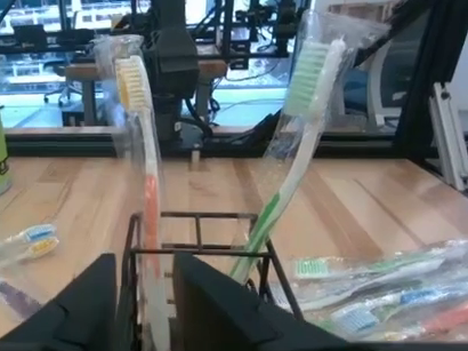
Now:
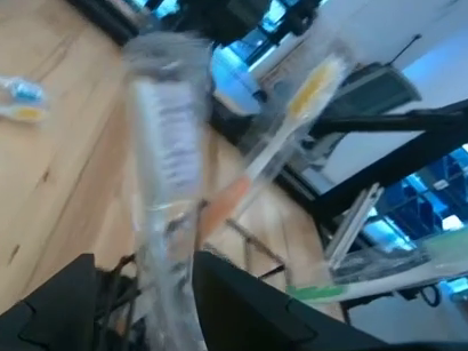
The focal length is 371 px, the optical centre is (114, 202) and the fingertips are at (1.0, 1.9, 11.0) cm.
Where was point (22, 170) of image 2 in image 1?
[49, 287]
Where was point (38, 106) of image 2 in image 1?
[48, 237]
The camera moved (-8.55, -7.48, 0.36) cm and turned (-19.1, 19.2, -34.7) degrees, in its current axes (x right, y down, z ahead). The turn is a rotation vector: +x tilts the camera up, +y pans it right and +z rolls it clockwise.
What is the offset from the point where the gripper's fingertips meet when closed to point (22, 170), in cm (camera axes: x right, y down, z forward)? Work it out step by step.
In image 1: (49, 287)
Lens distortion: small
Without the rotation = (49, 287) rotated by (19.1, -19.2, 34.7) degrees = (-91, 71)
Parallax in x = -91 - 22 = -113 px
Pixels from centre = -91 - 114 = -205 px
Depth = (focal length * move right - pixels from centre * move ahead) / parallax = (371 * (-8.55) - (-205) * 0.36) / (-113) = (-3172.05 - (-73.8)) / (-113) = -3098.25 / (-113) = 27.4 cm
Right of the camera = (x - centre x) * depth / focal length = (22 - 114) * 27.4 / 371 = -6.8 cm
Down from the camera = (y - centre y) * depth / focal length = (170 - 202) * 27.4 / 371 = -2.4 cm
From the fingertips = (right, down, depth) - fingertips = (-6.8, -2.4, 27.4) - (1.0, 1.9, 11.0) = (-7.8, -4.3, 16.4) cm
Between the fingers? no
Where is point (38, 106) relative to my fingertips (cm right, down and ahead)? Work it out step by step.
In image 1: (48, 237)
Lens distortion: small
Without the rotation = (48, 237) rotated by (19.1, -19.2, 34.7) degrees = (-63, 20)
Parallax in x = -63 - 38 = -101 px
Pixels from centre = -63 - 114 = -177 px
Depth = (focal length * move right - pixels from centre * move ahead) / parallax = (371 * (-8.55) - (-177) * 0.36) / (-101) = (-3172.05 - (-63.72)) / (-101) = -3108.33 / (-101) = 30.8 cm
Right of the camera = (x - centre x) * depth / focal length = (38 - 114) * 30.8 / 371 = -6.3 cm
Down from the camera = (y - centre y) * depth / focal length = (106 - 202) * 30.8 / 371 = -8.0 cm
From the fingertips = (right, down, depth) - fingertips = (-6.3, -8.0, 30.8) - (1.0, 1.9, 11.0) = (-7.3, -9.9, 19.8) cm
Between the fingers? no
